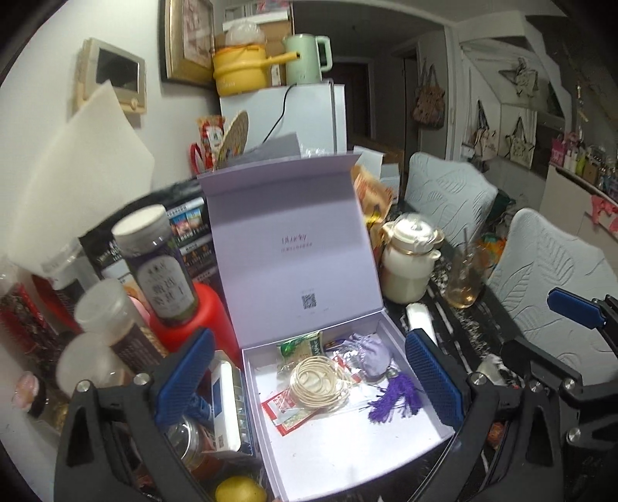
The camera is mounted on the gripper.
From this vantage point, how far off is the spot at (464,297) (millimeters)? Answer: around 386 mm
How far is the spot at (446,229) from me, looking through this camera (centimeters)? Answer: around 64.4 cm
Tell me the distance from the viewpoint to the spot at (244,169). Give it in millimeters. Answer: around 276 mm
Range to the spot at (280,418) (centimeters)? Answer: around 26.8 cm
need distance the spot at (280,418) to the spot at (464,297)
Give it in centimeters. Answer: around 38.8 cm
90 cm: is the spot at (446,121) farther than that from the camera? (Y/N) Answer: Y
